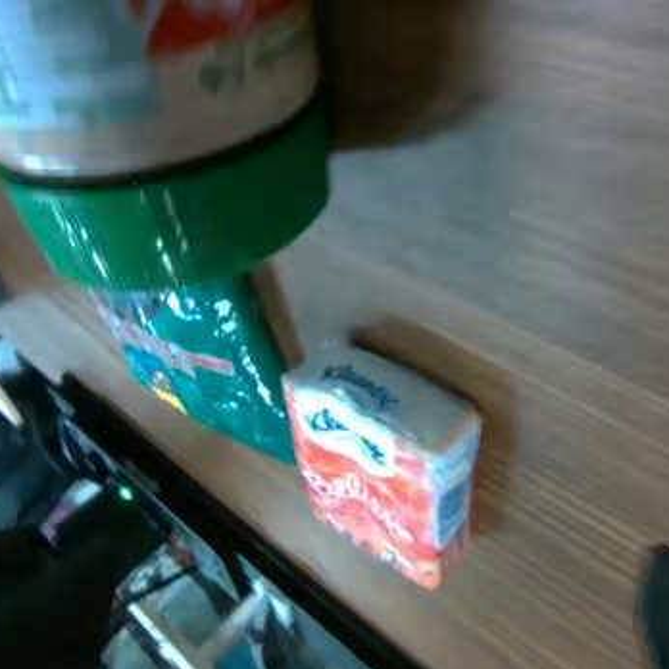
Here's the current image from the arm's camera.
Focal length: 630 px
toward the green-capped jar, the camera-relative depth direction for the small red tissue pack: closer
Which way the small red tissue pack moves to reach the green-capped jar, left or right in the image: left.
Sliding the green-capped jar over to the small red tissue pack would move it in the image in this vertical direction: down.
